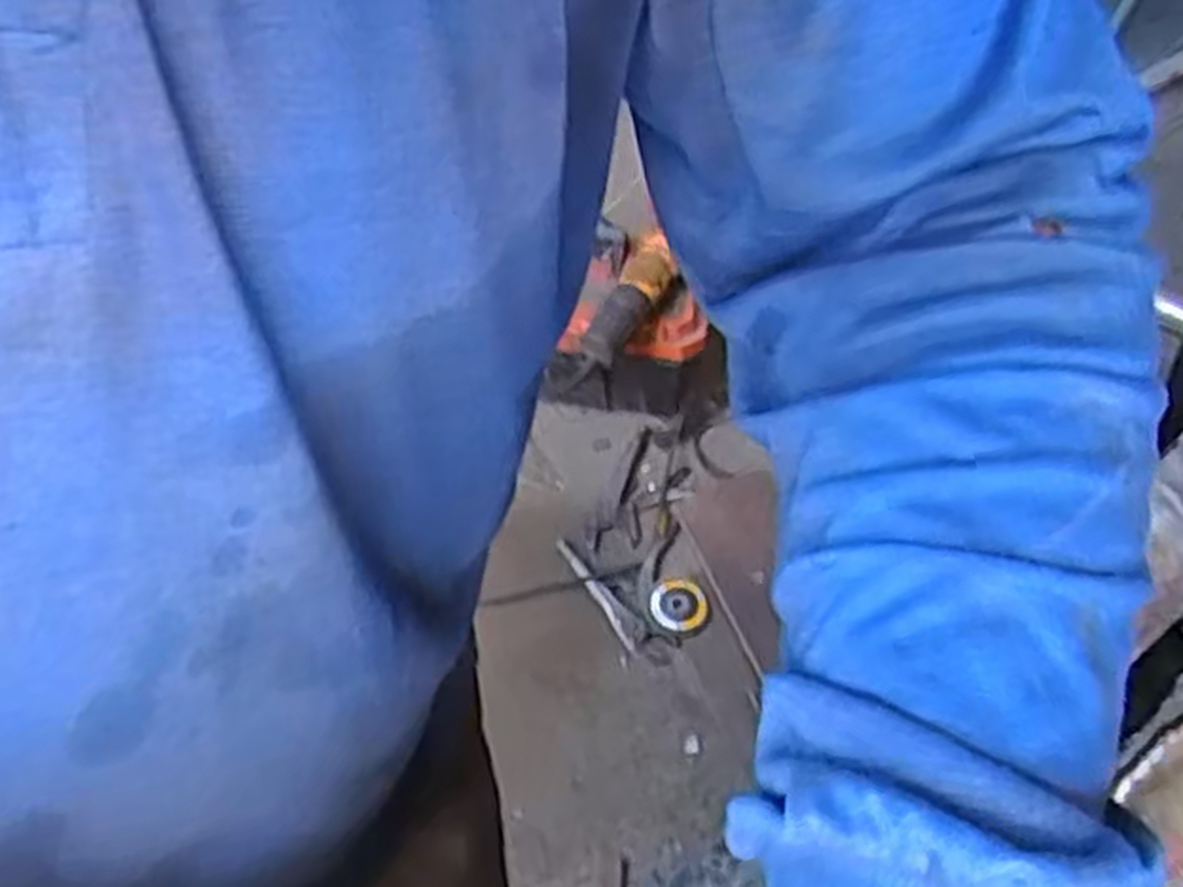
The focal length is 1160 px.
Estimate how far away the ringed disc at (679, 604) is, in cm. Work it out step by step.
Edges: (647, 609), (711, 609)
Real size ≈ 8.4 cm
Apparent size = 711 - 647 = 64 px
Depth = focal length * real size / apparent size = 1160 * 8.4 / 64 = 152.2 cm
